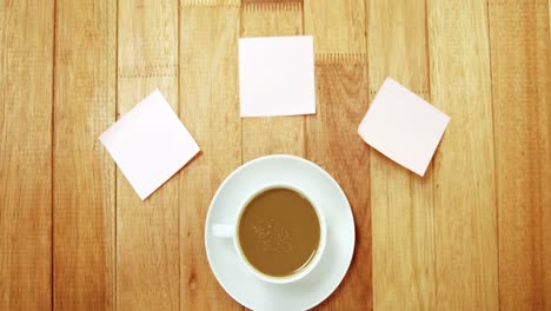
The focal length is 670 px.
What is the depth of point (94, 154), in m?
0.669
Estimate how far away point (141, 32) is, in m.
0.672
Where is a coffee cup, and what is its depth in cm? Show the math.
Pixel: (277, 233)
Edge pixels: (214, 224), (323, 251)
Size in pixels = sqrt((323 - 214)^2 + (251 - 224)^2) = 112 px
True size ≈ 10.2 cm
Distance = focal length * true size / size in pixels = 670 * 10.2 / 112 = 61.0 cm
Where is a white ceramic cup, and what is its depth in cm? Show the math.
Pixel: (234, 237)
Edge pixels: (214, 224), (323, 250)
Size in pixels = sqrt((323 - 214)^2 + (250 - 224)^2) = 112 px
True size ≈ 10.1 cm
Distance = focal length * true size / size in pixels = 670 * 10.1 / 112 = 60.4 cm
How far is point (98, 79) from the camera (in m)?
0.673
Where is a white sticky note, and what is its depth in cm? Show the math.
Pixel: (150, 144)
Edge pixels: (143, 199), (157, 90)
Size in pixels = sqrt((157 - 143)^2 + (199 - 90)^2) = 110 px
True size ≈ 11.0 cm
Distance = focal length * true size / size in pixels = 670 * 11.0 / 110 = 67.0 cm
